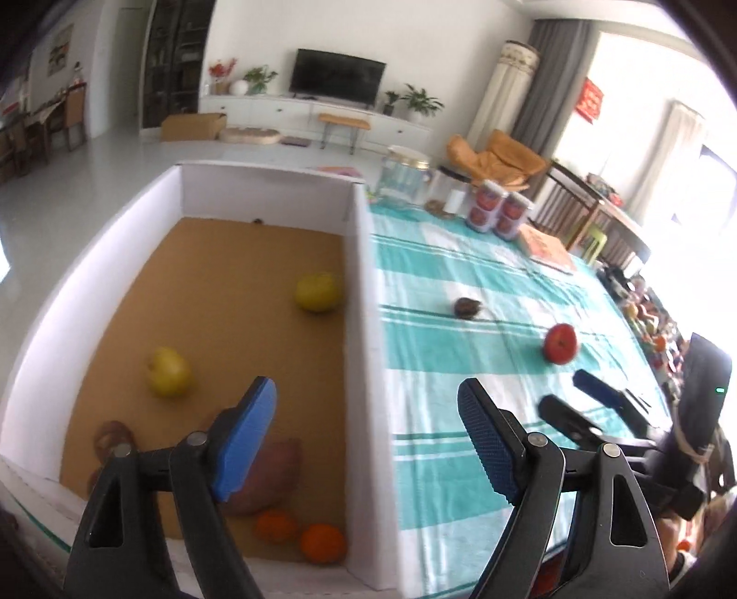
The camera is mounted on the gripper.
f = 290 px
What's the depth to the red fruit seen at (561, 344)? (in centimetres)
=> 35.8 centimetres
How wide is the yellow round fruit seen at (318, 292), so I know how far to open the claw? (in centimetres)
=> 5.0 centimetres
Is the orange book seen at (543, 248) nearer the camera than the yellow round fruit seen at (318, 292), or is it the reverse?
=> the yellow round fruit
